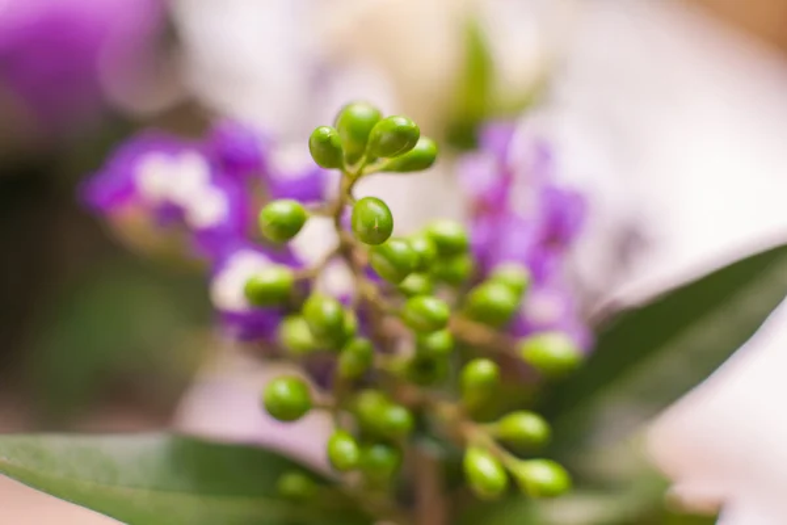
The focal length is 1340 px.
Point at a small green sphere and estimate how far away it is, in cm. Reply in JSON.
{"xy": [356, 127], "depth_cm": 13.1}
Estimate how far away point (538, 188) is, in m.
0.173
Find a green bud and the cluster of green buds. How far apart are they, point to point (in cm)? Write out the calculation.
Green bud: at (551, 353), depth ≈ 15.4 cm
Cluster of green buds: at (407, 331), depth ≈ 15.1 cm
Offset in the image plane ≈ 1.7 cm
Depth offset = 15.4 - 15.1 = 0.3 cm
Straight-line distance = √(offset in the image plane² + depth offset²) = √(1.7² + 0.3²) = 1.7 cm
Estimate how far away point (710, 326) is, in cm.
16.3
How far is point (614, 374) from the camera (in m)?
0.173
